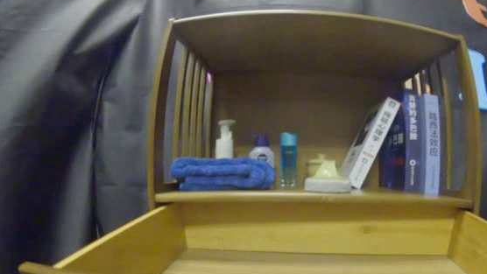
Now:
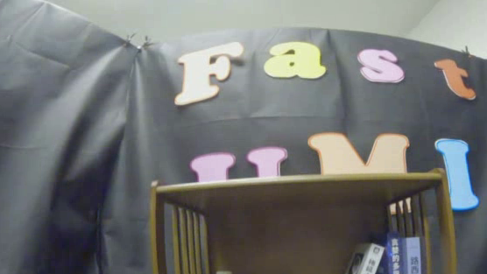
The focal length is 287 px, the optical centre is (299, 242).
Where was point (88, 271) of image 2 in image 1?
[81, 139]
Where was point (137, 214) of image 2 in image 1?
[142, 82]
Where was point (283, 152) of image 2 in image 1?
hidden
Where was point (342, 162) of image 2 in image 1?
hidden
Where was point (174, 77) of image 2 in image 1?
out of view
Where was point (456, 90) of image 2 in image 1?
[475, 17]
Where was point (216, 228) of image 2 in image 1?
[223, 89]
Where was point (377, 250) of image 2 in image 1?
[393, 104]
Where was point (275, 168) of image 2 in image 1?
hidden
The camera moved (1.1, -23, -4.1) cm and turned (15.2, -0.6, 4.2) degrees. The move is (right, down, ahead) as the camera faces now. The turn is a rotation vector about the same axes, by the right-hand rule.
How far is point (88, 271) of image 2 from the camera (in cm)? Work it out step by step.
Match in image 1: (81, 139)
Lens distortion: too large to triangulate
Estimated depth ≈ 71.7 cm
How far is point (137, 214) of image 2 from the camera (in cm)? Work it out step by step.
Match in image 1: (142, 82)
Lens distortion: too large to triangulate
Estimated depth ≈ 82.5 cm
